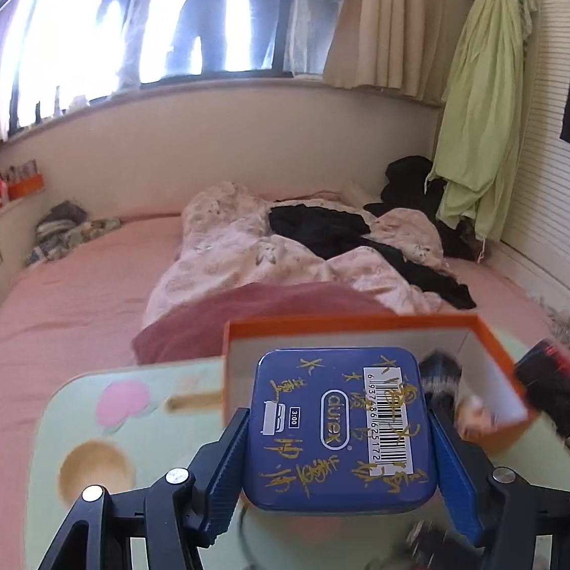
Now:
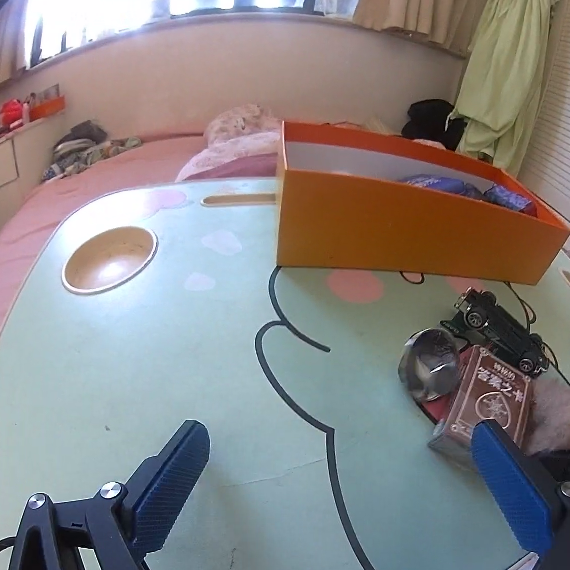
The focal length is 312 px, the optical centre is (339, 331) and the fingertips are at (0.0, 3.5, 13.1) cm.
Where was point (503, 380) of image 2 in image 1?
out of view
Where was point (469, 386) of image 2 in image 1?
out of view
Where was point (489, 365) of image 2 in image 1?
out of view
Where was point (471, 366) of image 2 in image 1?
out of view
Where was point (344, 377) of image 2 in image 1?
out of view
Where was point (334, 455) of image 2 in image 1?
out of view
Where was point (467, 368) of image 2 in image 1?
out of view
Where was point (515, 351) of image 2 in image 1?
out of view
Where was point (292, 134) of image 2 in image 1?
[237, 332]
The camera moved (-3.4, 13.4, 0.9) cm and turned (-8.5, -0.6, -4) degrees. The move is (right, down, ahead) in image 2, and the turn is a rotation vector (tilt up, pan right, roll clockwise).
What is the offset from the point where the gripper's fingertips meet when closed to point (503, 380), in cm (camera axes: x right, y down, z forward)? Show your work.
In image 1: out of view, so can't triangulate
Depth by eye ≈ 15.3 cm
Right of the camera ≈ 9.0 cm
Down from the camera ≈ 2.7 cm
Offset = (right, down, depth) − fingertips = (9.0, 2.7, 15.3) − (0.0, 3.5, 13.1) = (9.0, -0.8, 2.2) cm
Would closing now pinch that exact spot? no
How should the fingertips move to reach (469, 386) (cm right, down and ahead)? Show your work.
In image 1: out of view, so can't triangulate
Depth by eye ≈ 14.8 cm
Right of the camera ≈ 6.7 cm
Down from the camera ≈ 2.8 cm
Offset = (right, down, depth) − fingertips = (6.7, 2.8, 14.8) − (0.0, 3.5, 13.1) = (6.7, -0.7, 1.7) cm
Would closing now pinch that exact spot? no
